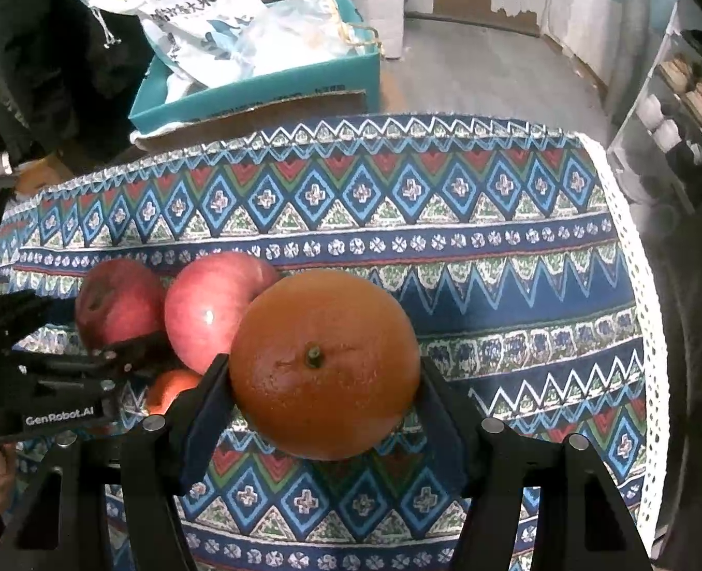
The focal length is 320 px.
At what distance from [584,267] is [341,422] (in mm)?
206

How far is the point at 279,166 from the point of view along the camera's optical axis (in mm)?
225

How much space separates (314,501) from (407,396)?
11.7 centimetres

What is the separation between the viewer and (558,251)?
19.7 centimetres

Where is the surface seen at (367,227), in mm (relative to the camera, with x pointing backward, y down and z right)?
(-219, -40, 12)

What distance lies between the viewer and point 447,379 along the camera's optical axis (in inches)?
7.11

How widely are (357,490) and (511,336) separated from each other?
133 mm

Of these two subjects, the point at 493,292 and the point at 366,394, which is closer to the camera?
the point at 366,394

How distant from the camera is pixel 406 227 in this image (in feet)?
0.712

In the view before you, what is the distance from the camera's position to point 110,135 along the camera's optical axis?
55.3 centimetres

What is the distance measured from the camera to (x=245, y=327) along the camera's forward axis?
0.098 m

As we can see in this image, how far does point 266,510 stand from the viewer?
6.05 inches

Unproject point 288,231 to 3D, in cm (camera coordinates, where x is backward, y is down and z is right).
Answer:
(-22.1, -3.8, -4.4)

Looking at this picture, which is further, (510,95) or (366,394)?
(510,95)

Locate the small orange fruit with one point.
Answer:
(171,388)

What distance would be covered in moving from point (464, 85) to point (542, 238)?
0.901m

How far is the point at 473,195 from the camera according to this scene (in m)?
0.217

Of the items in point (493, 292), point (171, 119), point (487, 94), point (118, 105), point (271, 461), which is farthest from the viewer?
point (487, 94)

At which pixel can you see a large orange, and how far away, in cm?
[326, 360], 8.7 cm
